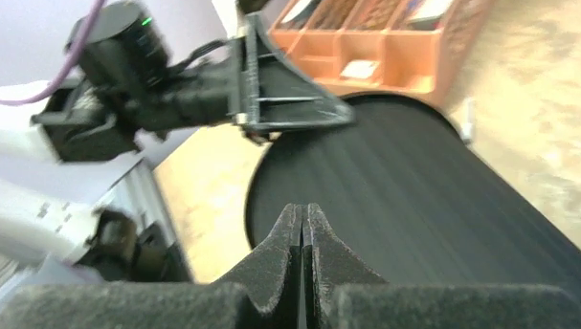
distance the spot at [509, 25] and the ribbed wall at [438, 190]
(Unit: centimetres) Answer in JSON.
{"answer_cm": 44.0}
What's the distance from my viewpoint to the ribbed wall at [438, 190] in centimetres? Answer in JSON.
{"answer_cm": 27.8}
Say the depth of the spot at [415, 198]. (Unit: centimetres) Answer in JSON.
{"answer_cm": 27.9}
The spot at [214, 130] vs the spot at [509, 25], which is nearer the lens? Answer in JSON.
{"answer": "spot at [509, 25]"}
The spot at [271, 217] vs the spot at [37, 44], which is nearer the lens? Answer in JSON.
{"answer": "spot at [271, 217]"}
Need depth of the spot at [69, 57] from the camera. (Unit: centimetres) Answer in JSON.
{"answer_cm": 33.3}
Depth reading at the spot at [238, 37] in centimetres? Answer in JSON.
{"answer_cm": 36.1}
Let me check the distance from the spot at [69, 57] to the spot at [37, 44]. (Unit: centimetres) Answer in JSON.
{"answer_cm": 42.9}
